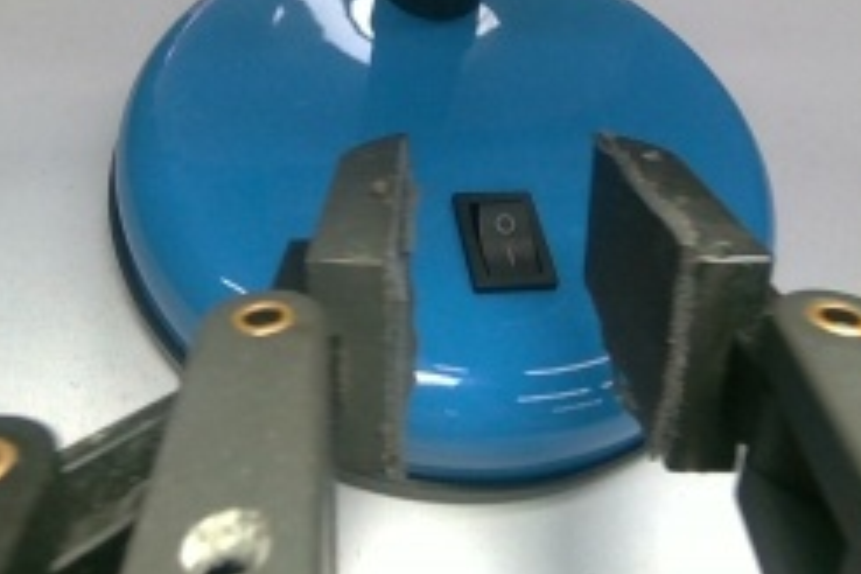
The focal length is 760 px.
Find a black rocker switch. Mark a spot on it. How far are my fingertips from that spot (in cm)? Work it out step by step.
Where the fingertips would meet: at (491, 202), depth ≈ 11.2 cm
Black rocker switch: at (505, 243), depth ≈ 13.5 cm
Forward = object depth - fingertip depth = 13.5 - 11.2 = 2.3 cm
Right of the fingertips ≈ 0.5 cm
Down from the fingertips ≈ 0.8 cm
Total distance = sqrt(forward^2 + right^2 + down^2) = sqrt(2.3^2 + 0.5^2 + 0.8^2) = 2.5 cm
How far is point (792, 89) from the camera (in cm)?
21.9
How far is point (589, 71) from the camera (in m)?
0.171
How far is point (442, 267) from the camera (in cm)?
13.3
